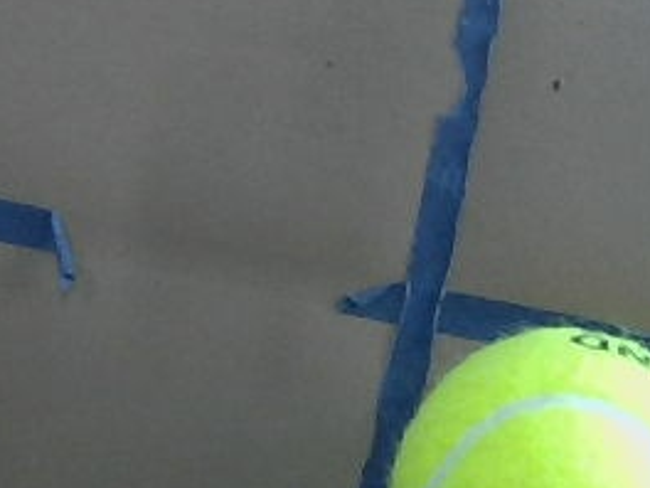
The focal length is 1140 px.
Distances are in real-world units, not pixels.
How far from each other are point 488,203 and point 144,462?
0.331ft

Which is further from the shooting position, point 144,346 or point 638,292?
point 144,346

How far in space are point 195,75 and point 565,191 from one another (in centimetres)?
9.5

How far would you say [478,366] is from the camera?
0.722 feet

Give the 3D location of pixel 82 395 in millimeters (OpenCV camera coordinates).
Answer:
(-57, 35, 282)

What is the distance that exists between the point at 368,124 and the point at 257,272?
0.145 ft

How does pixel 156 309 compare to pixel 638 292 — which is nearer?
pixel 638 292

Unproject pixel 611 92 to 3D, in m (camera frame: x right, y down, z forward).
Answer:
(0.068, -0.036, 0.265)

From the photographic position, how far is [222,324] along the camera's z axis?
0.28 metres

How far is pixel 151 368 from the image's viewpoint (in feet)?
0.92

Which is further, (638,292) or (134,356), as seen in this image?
(134,356)

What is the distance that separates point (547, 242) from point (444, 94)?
0.04 m

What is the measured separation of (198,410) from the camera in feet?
0.91

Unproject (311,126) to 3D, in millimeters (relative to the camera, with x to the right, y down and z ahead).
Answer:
(-3, -28, 277)

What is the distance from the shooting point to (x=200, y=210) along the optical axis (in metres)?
0.28

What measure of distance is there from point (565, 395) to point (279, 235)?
0.09 meters

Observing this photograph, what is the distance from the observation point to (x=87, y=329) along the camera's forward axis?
0.28 meters

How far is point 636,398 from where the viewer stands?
8.10 inches

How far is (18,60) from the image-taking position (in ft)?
0.96

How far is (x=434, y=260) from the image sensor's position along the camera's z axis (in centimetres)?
26.9

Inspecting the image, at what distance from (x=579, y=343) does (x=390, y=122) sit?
81 millimetres
